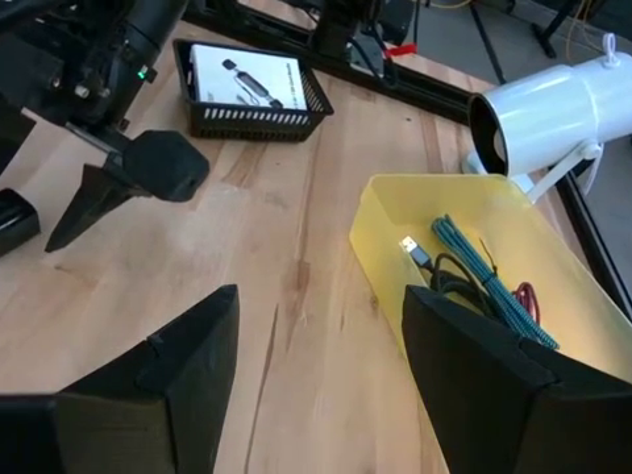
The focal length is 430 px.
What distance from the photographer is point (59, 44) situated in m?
0.221

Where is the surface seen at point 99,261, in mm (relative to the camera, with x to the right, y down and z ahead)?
(-163, 18, 311)

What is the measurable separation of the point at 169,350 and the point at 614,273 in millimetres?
573

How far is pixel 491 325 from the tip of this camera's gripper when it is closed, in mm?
40

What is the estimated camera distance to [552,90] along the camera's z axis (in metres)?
0.460

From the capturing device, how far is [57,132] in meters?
0.375

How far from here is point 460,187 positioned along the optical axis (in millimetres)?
438

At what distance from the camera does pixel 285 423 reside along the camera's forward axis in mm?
286

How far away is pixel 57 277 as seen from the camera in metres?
0.292

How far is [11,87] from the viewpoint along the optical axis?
0.723 feet

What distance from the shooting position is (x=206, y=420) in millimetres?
77

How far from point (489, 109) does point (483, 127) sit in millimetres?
28

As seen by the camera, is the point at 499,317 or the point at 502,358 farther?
the point at 499,317

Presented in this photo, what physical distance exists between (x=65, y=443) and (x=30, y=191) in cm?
36.1

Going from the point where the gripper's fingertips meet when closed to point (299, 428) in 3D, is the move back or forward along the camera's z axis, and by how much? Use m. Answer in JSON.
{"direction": "forward", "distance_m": 0.178}

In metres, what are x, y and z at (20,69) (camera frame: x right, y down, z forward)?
(-0.155, -0.088, 0.212)

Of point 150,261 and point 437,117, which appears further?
point 437,117

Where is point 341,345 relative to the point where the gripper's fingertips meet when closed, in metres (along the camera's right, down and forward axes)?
(0.016, 0.068, 0.231)

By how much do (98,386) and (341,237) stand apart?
361 mm

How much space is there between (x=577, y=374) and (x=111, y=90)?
0.278 metres

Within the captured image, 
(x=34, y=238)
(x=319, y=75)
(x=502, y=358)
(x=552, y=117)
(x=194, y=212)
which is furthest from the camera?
(x=319, y=75)

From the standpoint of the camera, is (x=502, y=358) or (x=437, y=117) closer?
(x=502, y=358)

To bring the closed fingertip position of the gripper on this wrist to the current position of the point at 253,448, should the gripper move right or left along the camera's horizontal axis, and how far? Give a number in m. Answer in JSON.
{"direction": "left", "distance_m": 0.043}

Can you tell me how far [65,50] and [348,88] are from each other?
443 millimetres

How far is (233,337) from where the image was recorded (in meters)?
0.098

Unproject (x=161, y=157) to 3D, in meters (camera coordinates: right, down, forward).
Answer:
(-0.094, -0.049, 0.255)

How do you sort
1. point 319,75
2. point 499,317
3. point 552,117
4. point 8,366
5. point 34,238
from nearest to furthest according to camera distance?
point 8,366
point 34,238
point 499,317
point 552,117
point 319,75
